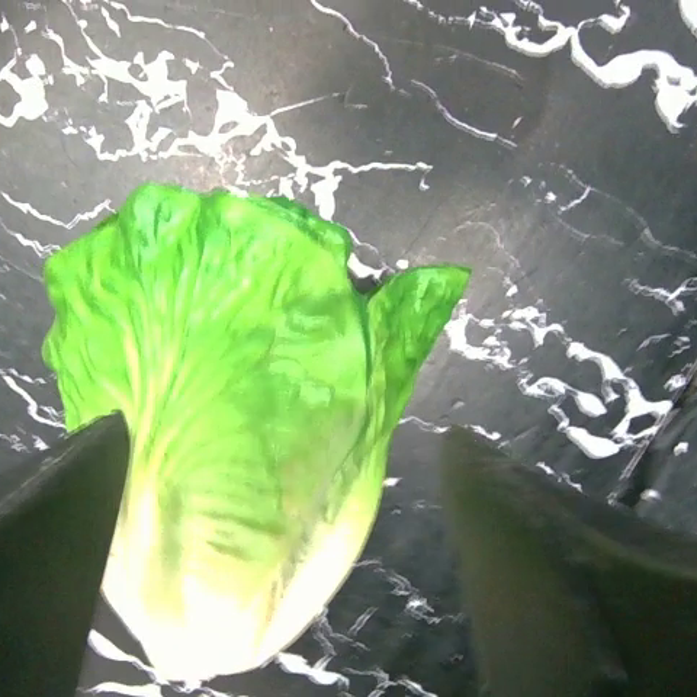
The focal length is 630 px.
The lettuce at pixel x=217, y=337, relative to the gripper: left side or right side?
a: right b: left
b: left
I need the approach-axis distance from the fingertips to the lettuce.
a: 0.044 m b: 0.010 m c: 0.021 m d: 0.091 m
a: 0.044 m
